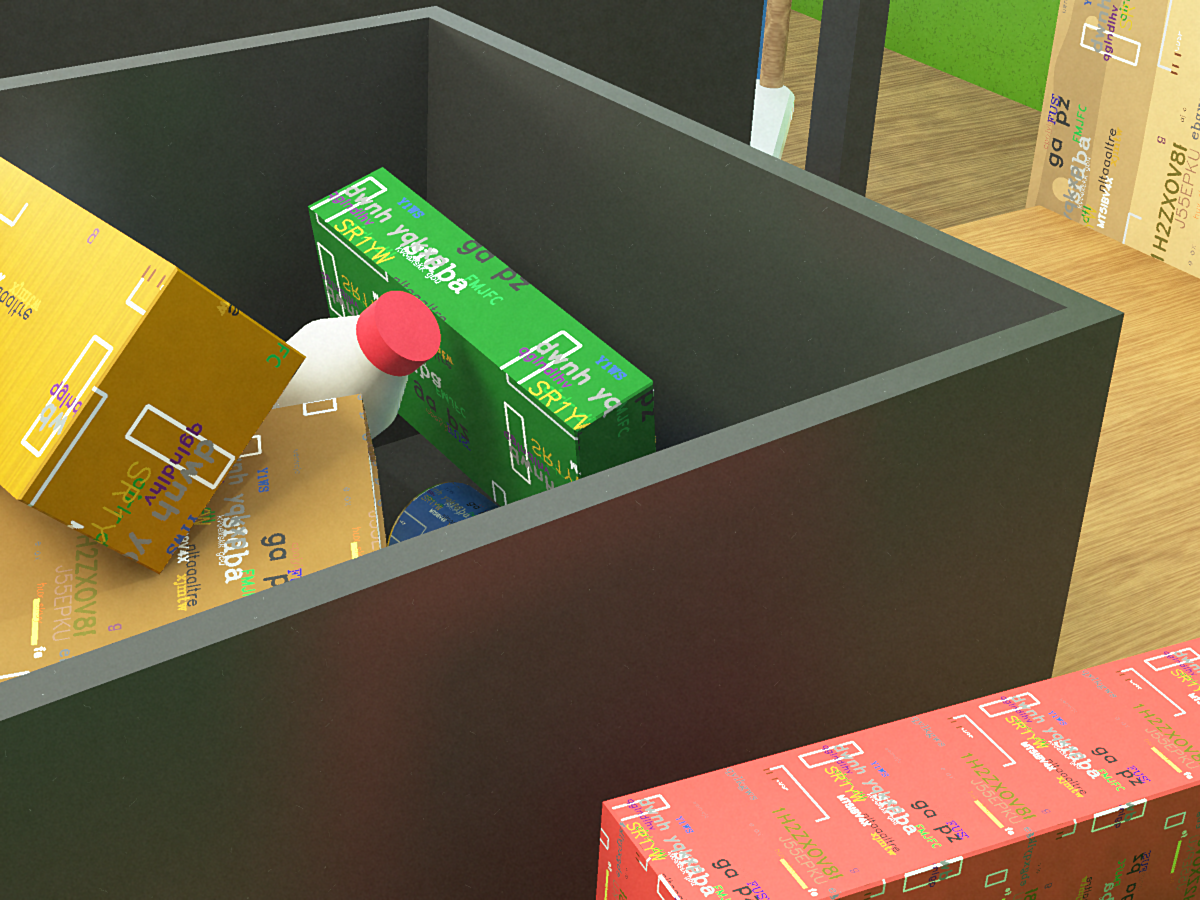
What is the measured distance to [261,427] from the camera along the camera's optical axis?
715 mm

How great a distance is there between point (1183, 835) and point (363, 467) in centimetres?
30.6

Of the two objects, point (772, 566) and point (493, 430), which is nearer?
point (772, 566)

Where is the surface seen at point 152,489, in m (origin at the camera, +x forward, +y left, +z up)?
(0.651, 0.148, -0.013)

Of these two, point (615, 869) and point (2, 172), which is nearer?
point (615, 869)

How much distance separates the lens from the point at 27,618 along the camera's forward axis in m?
0.656

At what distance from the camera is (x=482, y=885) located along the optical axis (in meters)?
0.561

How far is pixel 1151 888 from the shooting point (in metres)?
0.542

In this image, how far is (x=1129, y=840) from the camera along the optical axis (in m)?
0.527

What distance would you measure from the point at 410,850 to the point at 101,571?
0.192 meters

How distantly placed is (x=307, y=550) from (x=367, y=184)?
222 mm

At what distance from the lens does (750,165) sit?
29.85 inches

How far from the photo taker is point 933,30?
388.5 cm

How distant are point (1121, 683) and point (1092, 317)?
5.42 inches

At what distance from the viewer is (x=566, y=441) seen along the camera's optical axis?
2.423ft

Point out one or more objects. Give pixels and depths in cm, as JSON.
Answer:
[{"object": "box", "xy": [496, 350], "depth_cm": 76.0}]

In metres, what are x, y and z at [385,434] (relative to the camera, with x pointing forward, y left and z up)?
(0.991, 0.108, 0.008)

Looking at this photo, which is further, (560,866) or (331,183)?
(331,183)
